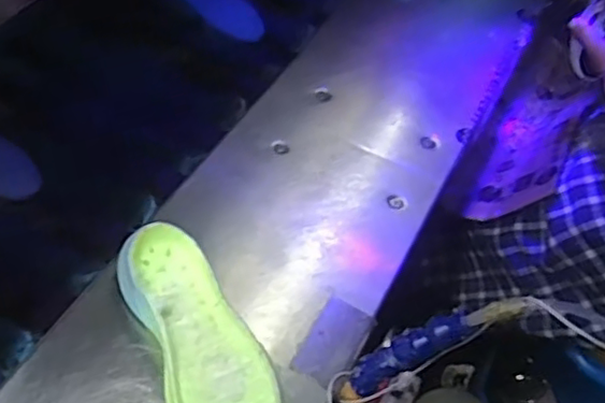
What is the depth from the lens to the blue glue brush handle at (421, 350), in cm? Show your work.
Edge pixels: (349, 384), (463, 318)
Physical size across the view: about 10.2 cm
Size in the image = sqrt((463 - 349)^2 + (384 - 318)^2) = 132 px
Focal length: about 680 px
Distance from the camera = focal length * physical size / size in the image = 680 * 10.2 / 132 = 52.5 cm
